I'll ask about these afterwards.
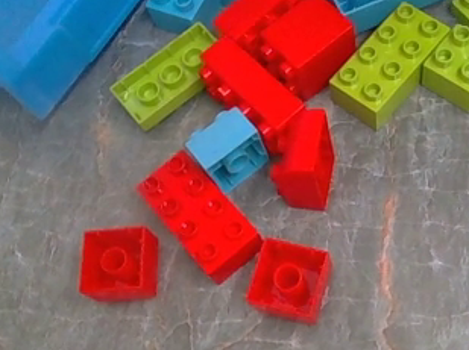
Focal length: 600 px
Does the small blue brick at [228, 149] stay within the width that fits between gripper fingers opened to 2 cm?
no
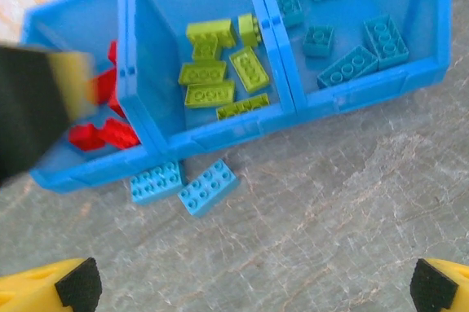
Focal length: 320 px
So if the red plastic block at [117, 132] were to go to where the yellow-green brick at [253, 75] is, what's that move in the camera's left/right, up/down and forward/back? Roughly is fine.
right by 18 cm, up by 7 cm and back by 1 cm
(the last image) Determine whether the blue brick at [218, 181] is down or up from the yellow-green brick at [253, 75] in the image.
down
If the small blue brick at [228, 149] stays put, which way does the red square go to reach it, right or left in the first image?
right
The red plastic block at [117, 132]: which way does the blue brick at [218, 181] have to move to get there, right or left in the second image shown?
left
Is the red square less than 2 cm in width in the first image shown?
no
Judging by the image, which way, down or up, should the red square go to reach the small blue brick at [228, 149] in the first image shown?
up
